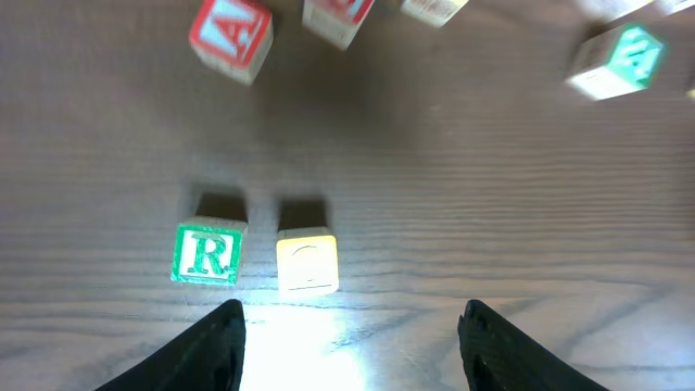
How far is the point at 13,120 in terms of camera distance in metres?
0.177

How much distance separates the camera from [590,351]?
0.821 feet

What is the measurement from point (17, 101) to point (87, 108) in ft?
0.102

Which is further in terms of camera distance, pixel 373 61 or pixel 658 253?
pixel 658 253

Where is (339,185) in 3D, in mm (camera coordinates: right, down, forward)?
(-6, -6, 210)

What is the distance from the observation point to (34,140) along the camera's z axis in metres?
0.179

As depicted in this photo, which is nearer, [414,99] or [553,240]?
[414,99]

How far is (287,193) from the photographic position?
0.205 m

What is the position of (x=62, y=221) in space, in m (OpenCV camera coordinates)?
(-0.152, 0.013, 0.184)

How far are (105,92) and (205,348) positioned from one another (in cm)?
17.3

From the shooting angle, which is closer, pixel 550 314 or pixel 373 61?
pixel 373 61

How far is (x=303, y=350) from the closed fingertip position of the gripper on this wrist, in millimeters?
133

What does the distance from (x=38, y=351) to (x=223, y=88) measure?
17.1cm

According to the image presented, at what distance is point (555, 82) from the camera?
232 mm

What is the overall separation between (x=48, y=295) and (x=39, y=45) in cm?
13.0

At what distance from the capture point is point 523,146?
0.231 m

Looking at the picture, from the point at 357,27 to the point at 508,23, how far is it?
109 millimetres

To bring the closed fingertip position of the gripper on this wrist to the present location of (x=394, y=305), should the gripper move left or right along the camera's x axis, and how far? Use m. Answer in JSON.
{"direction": "right", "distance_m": 0.029}

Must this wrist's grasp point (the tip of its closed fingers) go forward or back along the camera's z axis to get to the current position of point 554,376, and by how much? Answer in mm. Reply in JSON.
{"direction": "back", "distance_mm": 37}

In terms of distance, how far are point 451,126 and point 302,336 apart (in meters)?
0.157

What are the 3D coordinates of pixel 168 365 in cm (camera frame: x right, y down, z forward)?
(-3.2, 3.0, 6.1)

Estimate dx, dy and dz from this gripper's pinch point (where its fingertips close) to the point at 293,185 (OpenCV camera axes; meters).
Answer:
(-0.032, -0.040, 0.110)

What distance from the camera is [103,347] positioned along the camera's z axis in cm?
19.1

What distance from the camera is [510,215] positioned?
23.2 cm

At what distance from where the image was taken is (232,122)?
0.197 meters
